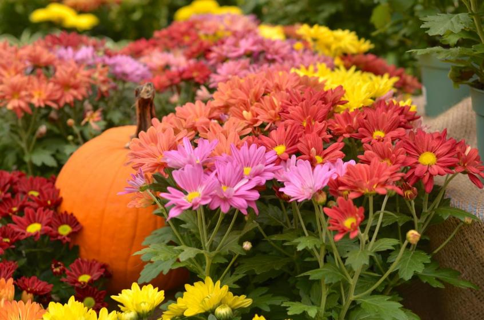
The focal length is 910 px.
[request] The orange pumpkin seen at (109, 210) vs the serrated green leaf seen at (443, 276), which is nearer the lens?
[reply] the serrated green leaf
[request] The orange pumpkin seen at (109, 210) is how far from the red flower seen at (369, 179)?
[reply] roughly 41.3 cm
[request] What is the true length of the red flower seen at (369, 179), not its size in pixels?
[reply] I make the red flower seen at (369, 179) about 5.7 cm.
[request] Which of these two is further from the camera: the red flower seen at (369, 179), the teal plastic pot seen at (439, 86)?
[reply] The teal plastic pot, it's more distant.
